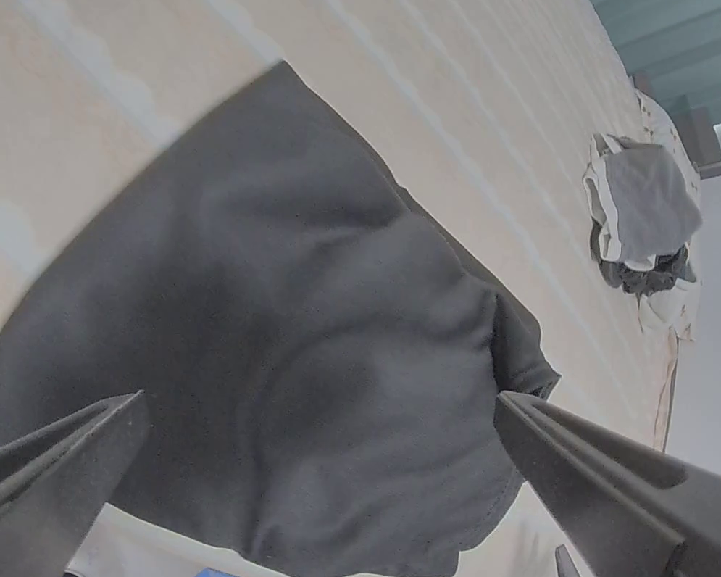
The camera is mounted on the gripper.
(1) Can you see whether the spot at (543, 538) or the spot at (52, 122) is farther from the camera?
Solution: spot at (543, 538)
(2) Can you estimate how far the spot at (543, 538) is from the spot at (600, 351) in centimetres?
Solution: 25.6
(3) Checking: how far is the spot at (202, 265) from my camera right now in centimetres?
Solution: 13.9
